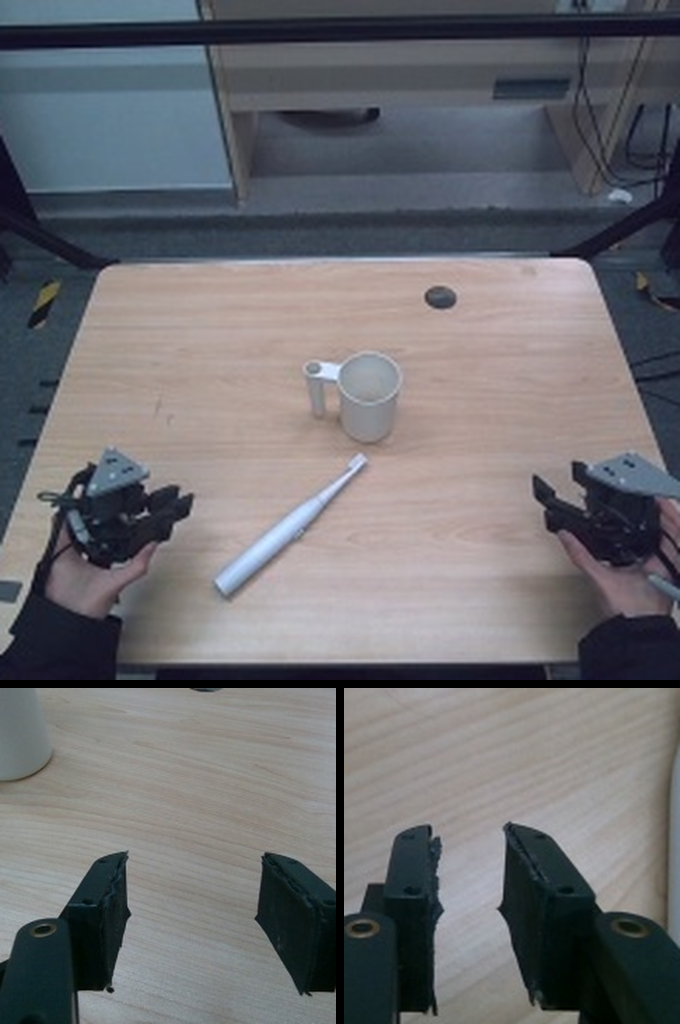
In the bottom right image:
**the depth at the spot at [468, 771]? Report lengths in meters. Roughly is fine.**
0.19 m

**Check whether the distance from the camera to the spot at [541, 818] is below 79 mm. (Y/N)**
N

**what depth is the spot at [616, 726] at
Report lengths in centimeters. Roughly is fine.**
23 cm

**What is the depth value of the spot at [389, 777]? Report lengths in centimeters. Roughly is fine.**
18 cm

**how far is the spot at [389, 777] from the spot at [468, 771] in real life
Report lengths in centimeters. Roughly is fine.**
4 cm

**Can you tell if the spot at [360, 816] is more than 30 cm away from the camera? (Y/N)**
N

